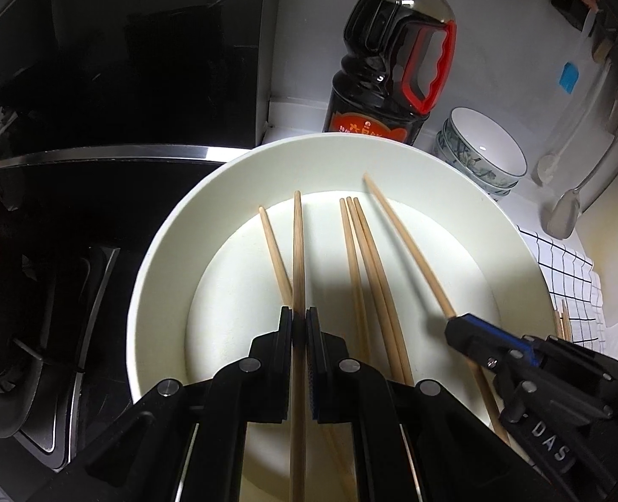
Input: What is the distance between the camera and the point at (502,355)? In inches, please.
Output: Approx. 4in
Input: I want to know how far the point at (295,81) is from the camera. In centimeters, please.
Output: Approx. 28cm
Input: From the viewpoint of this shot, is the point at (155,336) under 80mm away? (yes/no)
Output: No
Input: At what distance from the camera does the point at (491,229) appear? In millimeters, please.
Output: Approx. 197mm
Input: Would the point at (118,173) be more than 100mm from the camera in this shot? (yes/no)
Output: Yes
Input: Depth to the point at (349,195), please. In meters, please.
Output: Approx. 0.23m
